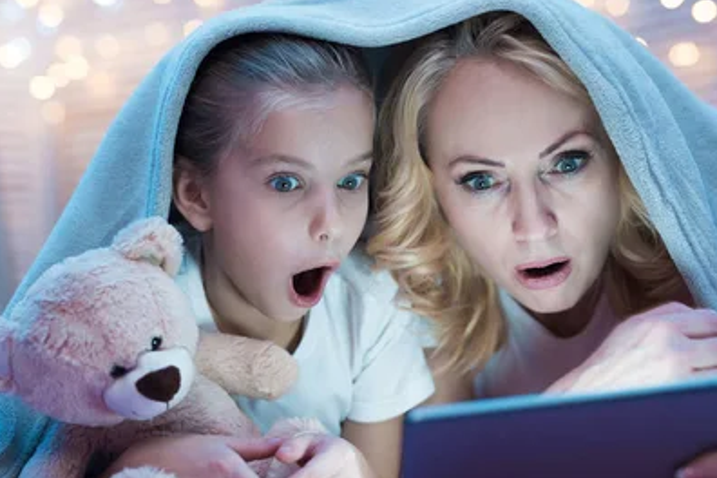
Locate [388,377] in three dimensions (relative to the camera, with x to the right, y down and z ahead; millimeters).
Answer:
(39, 180, 1323)

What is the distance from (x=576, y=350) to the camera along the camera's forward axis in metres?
1.44

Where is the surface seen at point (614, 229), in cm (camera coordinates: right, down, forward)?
(33, -1, 133)

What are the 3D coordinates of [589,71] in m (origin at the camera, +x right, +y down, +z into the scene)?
(0.27, -0.19, 1.18)

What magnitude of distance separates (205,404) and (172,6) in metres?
1.97

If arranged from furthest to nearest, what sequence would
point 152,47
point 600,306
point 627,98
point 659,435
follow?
point 152,47
point 600,306
point 627,98
point 659,435

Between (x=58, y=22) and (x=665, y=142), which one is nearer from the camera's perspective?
(x=665, y=142)

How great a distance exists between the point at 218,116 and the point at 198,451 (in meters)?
0.42

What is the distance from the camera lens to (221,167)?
123 centimetres

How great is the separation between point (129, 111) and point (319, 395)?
0.43m

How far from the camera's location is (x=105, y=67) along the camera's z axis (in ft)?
9.45

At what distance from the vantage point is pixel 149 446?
1.04 m

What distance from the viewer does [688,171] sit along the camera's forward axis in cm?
121

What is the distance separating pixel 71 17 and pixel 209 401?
2.06m

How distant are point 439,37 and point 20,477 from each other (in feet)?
2.40

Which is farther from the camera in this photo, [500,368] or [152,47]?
[152,47]

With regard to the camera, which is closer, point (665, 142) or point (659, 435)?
point (659, 435)

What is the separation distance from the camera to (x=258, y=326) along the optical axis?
129 centimetres

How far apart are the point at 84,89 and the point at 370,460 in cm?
190

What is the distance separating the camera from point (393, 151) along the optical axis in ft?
4.46

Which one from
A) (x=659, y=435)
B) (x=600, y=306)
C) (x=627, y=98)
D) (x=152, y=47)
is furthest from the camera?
(x=152, y=47)

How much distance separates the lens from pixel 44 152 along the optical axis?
2.91 meters

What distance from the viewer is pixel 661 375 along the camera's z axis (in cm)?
105
